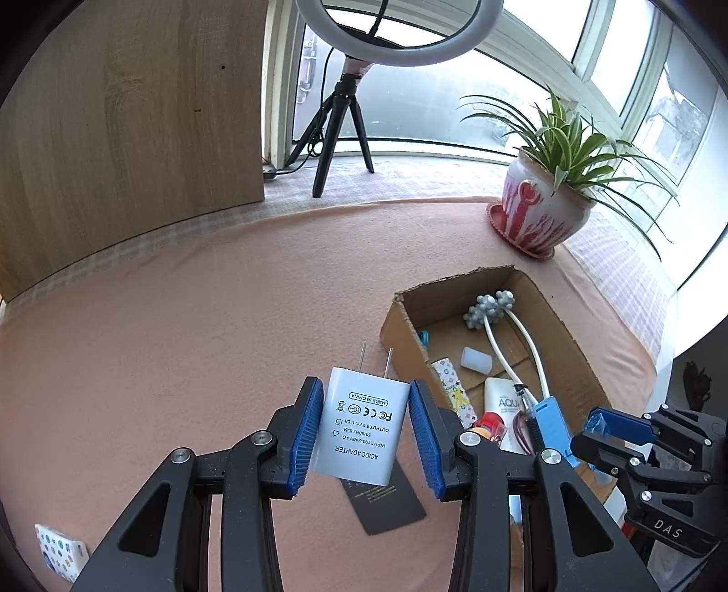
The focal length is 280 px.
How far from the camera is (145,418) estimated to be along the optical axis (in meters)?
0.175

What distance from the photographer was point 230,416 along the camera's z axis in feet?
0.649

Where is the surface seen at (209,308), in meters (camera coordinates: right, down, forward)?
(-0.157, -0.003, 0.252)

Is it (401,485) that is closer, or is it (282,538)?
(282,538)

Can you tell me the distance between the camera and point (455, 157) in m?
0.612

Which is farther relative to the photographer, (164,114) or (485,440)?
(164,114)

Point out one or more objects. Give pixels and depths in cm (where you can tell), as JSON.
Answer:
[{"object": "white AC adapter", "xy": [360, 433], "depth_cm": 10.3}, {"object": "cloth", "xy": [182, 342], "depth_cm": 22.4}, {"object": "patterned packet", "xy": [62, 551]}, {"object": "black card", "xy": [387, 506], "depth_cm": 17.9}]

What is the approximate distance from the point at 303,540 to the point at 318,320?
19.9 cm

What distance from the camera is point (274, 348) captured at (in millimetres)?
242

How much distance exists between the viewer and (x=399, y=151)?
0.538 m

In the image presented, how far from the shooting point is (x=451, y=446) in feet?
0.248

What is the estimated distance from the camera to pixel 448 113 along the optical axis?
1.748ft

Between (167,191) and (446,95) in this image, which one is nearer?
(167,191)

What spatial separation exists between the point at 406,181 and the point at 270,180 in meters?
0.243

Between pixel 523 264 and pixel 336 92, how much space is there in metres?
0.390

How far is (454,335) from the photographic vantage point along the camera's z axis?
0.280 m

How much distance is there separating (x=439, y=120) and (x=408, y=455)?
0.682 metres

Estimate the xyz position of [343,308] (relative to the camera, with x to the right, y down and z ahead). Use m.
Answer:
(-0.022, -0.002, 0.281)
